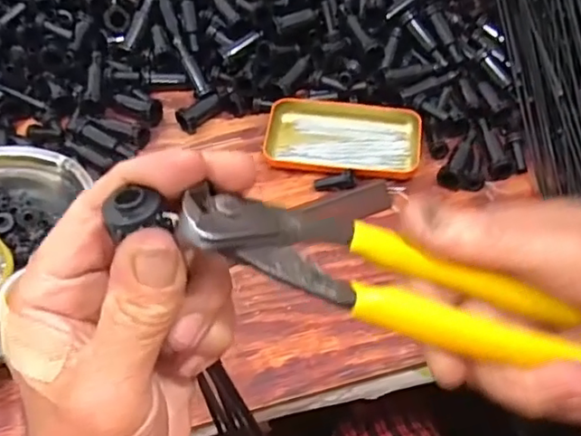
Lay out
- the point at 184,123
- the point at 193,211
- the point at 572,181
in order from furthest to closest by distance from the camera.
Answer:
the point at 184,123
the point at 572,181
the point at 193,211

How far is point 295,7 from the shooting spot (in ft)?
1.997

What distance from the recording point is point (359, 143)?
22.58 inches

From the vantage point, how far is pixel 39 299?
20.0cm

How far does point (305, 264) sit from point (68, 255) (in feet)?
0.261

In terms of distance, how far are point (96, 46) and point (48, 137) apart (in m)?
0.127

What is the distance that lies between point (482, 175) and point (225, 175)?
40.3cm

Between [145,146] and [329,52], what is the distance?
20.5cm

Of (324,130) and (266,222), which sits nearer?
(266,222)

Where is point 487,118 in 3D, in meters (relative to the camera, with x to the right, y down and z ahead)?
(0.194, -0.097, 0.577)

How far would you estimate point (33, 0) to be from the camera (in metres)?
0.635

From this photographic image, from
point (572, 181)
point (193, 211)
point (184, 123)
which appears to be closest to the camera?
point (193, 211)

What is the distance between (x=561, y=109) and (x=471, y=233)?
0.420 m

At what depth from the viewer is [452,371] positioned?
7.76 inches

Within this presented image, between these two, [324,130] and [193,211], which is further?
[324,130]

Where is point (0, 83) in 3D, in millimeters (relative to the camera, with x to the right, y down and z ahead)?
(-278, -129, 587)

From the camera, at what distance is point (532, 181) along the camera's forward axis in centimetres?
54.1

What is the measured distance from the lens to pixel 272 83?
593mm

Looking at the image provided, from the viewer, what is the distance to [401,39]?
0.607 meters

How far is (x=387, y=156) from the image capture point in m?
0.564

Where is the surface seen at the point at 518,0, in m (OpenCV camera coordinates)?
(0.247, -0.235, 0.640)

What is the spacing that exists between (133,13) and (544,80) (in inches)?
16.78

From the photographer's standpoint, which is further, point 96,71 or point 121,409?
point 96,71
